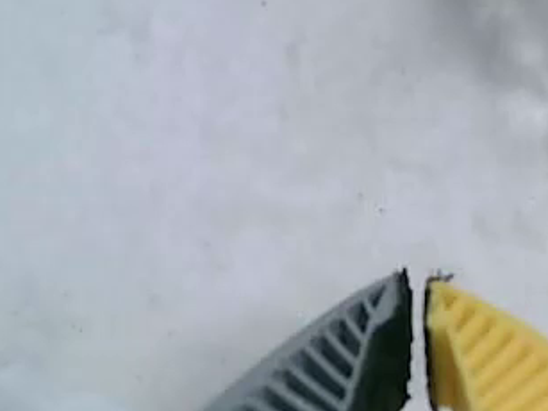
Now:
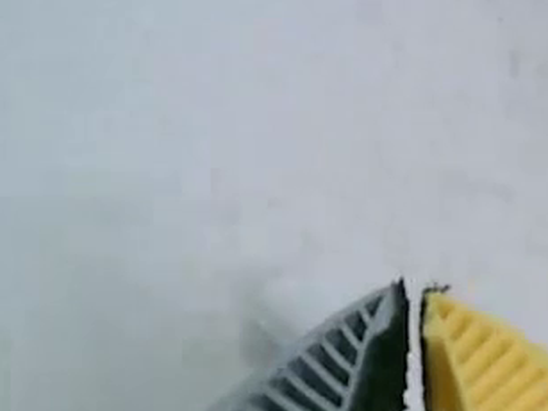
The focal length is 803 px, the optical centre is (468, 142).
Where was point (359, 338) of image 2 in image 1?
on the gripper
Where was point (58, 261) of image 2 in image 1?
out of view
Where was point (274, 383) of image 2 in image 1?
on the gripper
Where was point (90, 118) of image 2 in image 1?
out of view
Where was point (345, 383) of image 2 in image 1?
on the gripper
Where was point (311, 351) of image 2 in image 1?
on the gripper
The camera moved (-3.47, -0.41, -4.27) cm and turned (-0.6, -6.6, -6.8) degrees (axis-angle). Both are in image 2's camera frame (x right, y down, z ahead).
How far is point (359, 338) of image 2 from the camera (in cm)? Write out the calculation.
Same point in image 1: it moves with the camera, so can't triangulate
Estimated depth ~ 11.5 cm
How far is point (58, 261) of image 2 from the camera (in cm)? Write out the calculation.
Same point in image 1: out of view, so can't triangulate
Estimated depth ~ 26.0 cm
